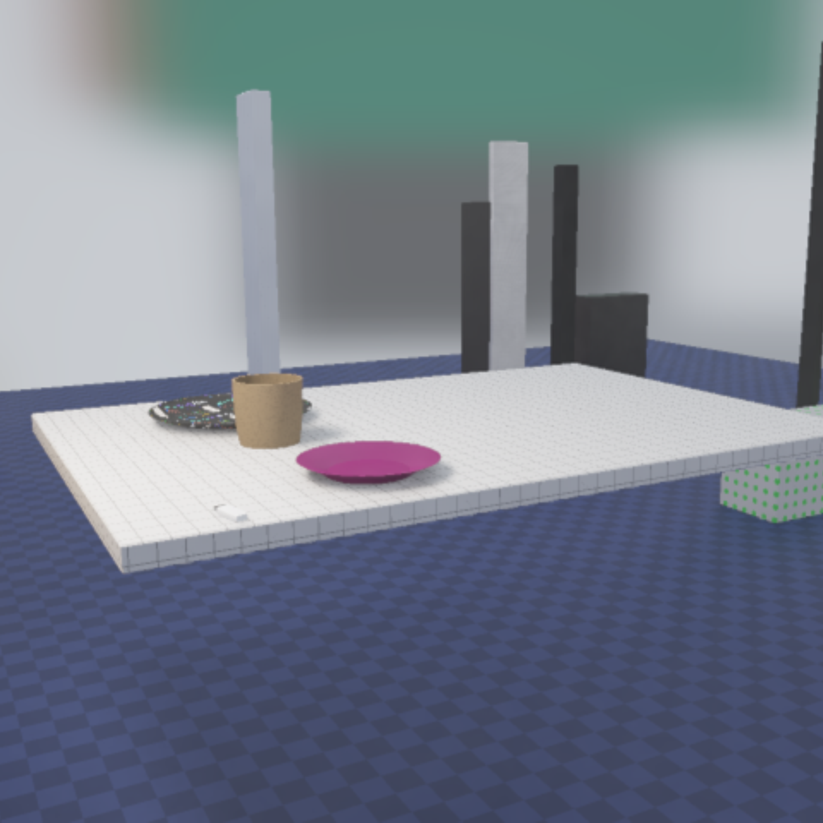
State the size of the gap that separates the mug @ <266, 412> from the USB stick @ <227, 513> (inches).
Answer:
11 inches
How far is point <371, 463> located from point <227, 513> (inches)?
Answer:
10 inches
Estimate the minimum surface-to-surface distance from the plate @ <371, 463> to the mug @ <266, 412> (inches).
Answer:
3 inches
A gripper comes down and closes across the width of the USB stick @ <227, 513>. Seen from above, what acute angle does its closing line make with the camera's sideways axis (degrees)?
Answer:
39 degrees
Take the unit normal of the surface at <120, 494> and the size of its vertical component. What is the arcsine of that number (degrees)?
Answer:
90 degrees
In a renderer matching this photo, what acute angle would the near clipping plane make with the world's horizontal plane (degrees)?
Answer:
79 degrees
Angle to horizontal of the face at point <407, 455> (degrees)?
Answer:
22 degrees
